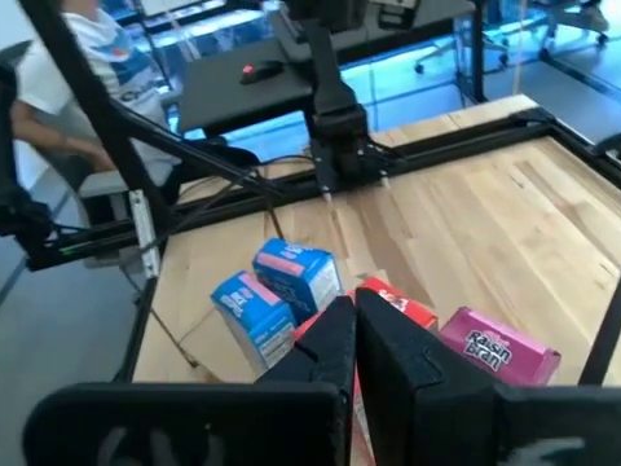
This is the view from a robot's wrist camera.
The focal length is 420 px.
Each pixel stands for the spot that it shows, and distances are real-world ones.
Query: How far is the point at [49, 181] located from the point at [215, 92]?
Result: 2.663m
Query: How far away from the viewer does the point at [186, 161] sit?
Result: 0.707m
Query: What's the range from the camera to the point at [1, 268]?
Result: 2.602m
